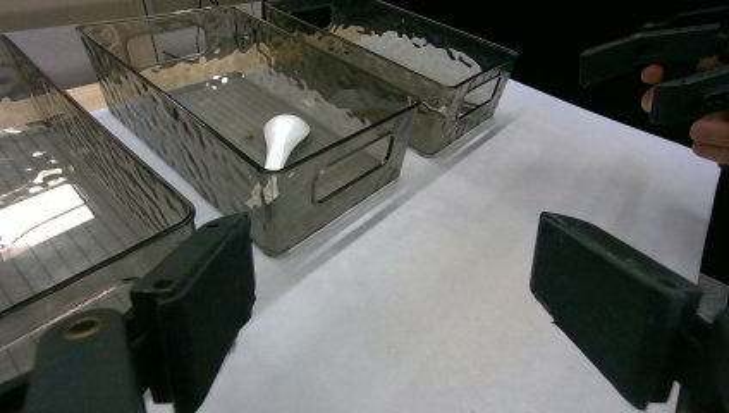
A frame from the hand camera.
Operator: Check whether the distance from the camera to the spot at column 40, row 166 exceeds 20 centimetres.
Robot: yes
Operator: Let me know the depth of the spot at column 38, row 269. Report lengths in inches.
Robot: around 8.9 inches
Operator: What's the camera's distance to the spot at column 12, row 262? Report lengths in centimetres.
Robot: around 22.7 centimetres
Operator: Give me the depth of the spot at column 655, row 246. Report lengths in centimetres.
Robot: around 32.4 centimetres
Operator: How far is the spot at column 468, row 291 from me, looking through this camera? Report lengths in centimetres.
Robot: around 26.2 centimetres
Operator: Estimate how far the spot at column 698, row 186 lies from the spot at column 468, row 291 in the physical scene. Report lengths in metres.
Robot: around 0.337 metres
